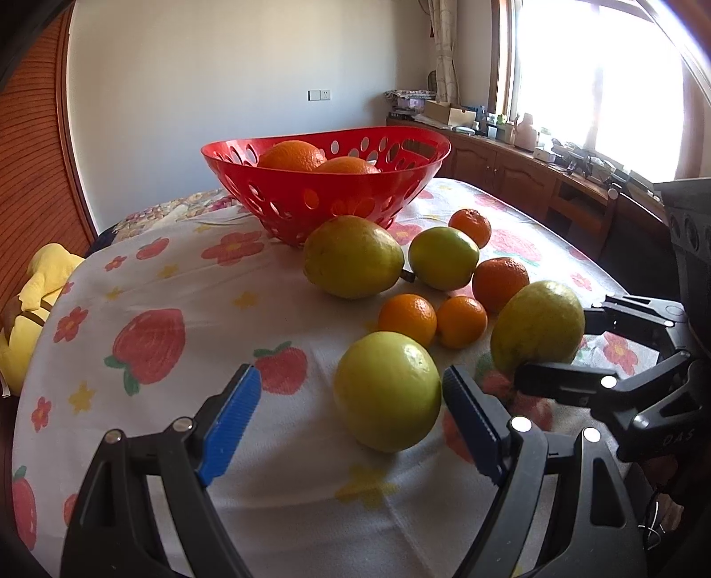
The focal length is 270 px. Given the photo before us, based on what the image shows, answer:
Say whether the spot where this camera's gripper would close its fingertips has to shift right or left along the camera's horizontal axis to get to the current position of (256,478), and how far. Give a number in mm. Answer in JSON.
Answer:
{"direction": "left", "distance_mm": 46}

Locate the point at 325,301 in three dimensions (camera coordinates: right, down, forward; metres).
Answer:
(-0.020, 0.005, 0.200)

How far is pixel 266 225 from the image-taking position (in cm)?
23.4

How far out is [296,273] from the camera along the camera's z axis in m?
0.225

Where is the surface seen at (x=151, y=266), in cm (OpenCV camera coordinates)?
(-21.7, -3.0, 23.4)

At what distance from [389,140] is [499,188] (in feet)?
4.138

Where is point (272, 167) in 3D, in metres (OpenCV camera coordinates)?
(-0.078, -0.124, 0.237)

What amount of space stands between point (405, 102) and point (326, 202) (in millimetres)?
2092

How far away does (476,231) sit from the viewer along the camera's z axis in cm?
23.7

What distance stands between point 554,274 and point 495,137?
1683mm

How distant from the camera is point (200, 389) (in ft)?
0.450

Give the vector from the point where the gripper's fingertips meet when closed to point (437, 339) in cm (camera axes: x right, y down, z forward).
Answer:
(5.3, -0.7, 3.2)

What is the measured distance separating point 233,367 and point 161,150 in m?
2.050

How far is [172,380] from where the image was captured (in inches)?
5.47

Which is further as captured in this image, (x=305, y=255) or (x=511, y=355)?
(x=305, y=255)

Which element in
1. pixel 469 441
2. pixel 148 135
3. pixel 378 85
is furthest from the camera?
pixel 378 85

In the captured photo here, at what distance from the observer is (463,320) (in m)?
0.152

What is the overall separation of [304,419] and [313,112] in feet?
6.996

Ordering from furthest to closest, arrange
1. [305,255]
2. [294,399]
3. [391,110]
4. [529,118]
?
[391,110]
[529,118]
[305,255]
[294,399]

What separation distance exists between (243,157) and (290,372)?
0.844 ft

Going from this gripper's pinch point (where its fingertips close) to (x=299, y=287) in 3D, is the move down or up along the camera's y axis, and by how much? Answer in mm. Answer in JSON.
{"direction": "up", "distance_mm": 40}

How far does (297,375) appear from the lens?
15.0 cm

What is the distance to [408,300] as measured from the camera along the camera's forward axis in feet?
0.508

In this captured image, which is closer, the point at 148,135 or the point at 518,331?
the point at 518,331

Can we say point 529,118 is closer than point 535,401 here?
No

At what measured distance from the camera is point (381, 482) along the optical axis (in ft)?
0.341

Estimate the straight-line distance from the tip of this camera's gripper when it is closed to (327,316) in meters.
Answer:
0.063
